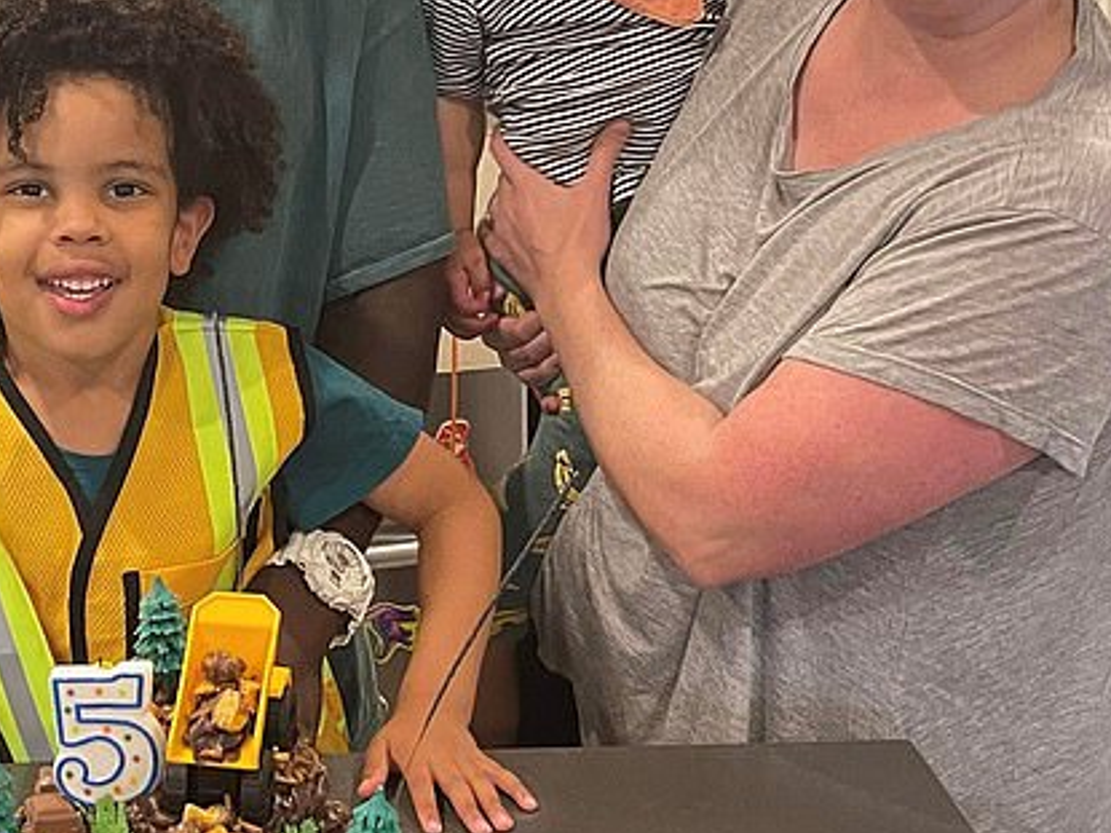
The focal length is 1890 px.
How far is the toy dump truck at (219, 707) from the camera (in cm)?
97.3
